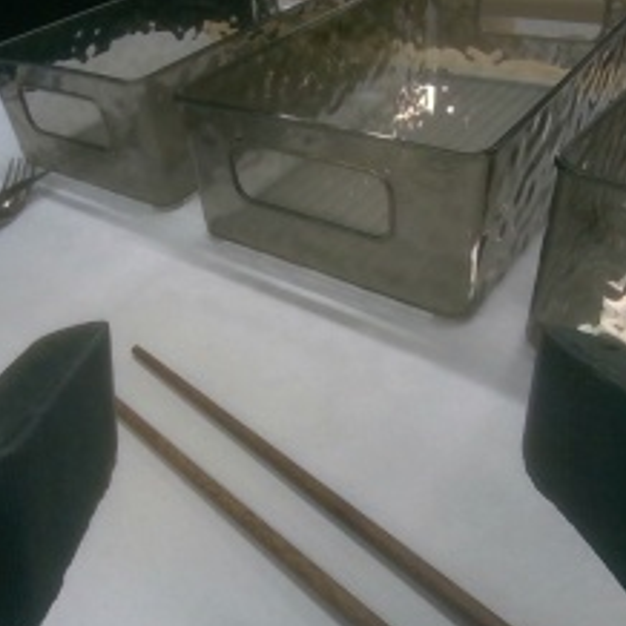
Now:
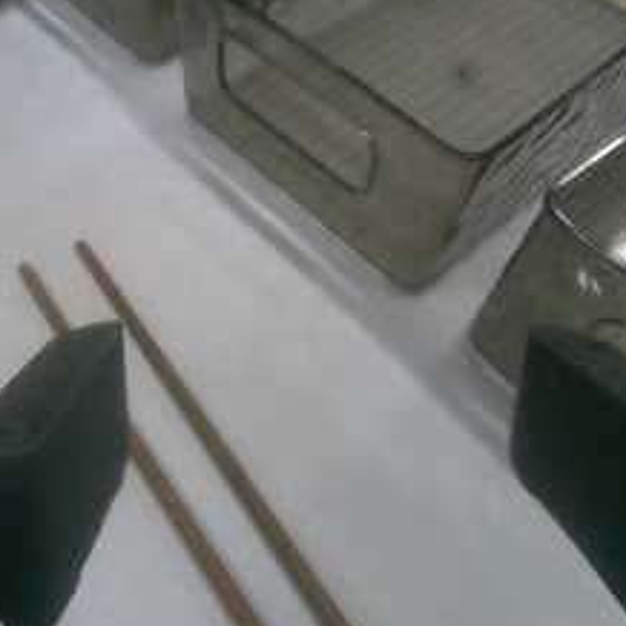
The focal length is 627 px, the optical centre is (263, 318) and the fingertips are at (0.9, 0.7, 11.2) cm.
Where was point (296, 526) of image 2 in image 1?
[418, 542]
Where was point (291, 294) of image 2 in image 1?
[345, 347]
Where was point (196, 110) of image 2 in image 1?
[217, 228]
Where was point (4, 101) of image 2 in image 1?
[44, 263]
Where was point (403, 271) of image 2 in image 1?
[446, 302]
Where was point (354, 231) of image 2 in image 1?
[389, 281]
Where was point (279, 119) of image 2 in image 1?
[296, 201]
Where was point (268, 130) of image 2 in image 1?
[288, 216]
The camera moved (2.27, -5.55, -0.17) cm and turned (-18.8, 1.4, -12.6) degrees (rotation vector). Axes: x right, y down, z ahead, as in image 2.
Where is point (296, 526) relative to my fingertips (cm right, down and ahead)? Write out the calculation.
In image 1: (418, 542)
Lens distortion: small
With the camera's turn undone = (418, 542) rotated by (18.8, -1.4, 12.6) degrees = (365, 353)
Parallax in y = 353 - 526 = -173 px
Pixels from centre = 353 - 318 = 35 px
Depth = (focal length × move down - pixels from centre × move ahead) / parallax = (627 × (-5.55) - 35 × (-0.17)) / (-173) = (-3479.85 - (-5.95)) / (-173) = -3473.9 / (-173) = 20.1 cm
Right of the camera = (x - centre x) × depth / focal length = (296 - 263) × 20.1 / 627 = 1.1 cm
Down from the camera = (y - centre y) × depth / focal length = (526 - 318) × 20.1 / 627 = 6.7 cm
From the fingertips = (right, down, depth) - fingertips = (1.1, 6.7, 20.1) - (0.9, 0.7, 11.2) = (0.2, 6.0, 8.9) cm
Is that point where the fingertips would close? no
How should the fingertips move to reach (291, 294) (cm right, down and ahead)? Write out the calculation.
In image 1: (345, 347)
Lens distortion: small
With the camera's turn undone = (345, 347) rotated by (18.8, -1.4, 12.6) degrees = (347, 155)
Parallax in y = 155 - 294 = -139 px
Pixels from centre = 155 - 318 = -163 px
Depth = (focal length × move down - pixels from centre × move ahead) / parallax = (627 × (-5.55) - (-163) × (-0.17)) / (-139) = (-3479.85 - 27.71) / (-139) = -3507.56 / (-139) = 25.2 cm
Right of the camera = (x - centre x) × depth / focal length = (291 - 263) × 25.2 / 627 = 1.1 cm
Down from the camera = (y - centre y) × depth / focal length = (294 - 318) × 25.2 / 627 = -1.0 cm
From the fingertips = (right, down, depth) - fingertips = (1.1, -1.0, 25.2) - (0.9, 0.7, 11.2) = (0.2, -1.7, 14.0) cm
Is that point where the fingertips would close? no
